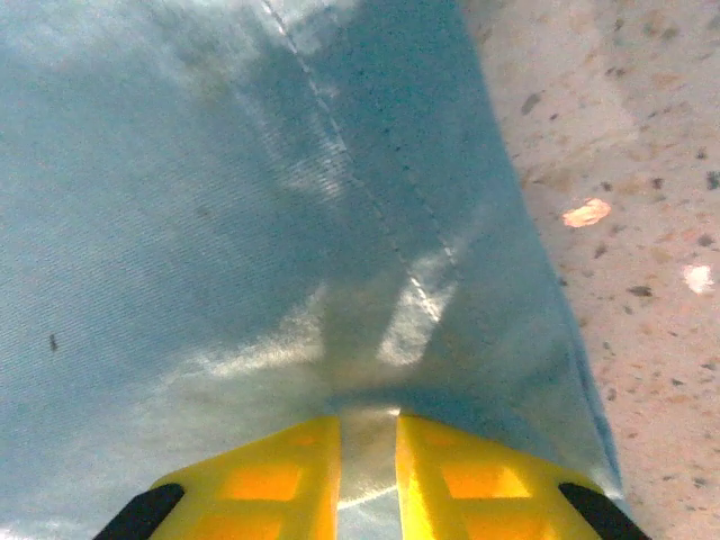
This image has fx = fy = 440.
> Give me the depth of the point at pixel (203, 224).
about 7.8cm
> Straight-line distance, the point at pixel (203, 224) to the point at (108, 164)?
about 1.8cm
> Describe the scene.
A close-up view shows shiny blue fabric with lines of stitching, spread over a pale surface with dark and light specks. Two yellow gripper fingers with orange areas reach in from the bottom of the picture.
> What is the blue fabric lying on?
The blue fabric is lying on a pale speckled surface.
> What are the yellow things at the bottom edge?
Gripper fingers
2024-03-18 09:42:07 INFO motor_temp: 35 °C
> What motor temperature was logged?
35 °C
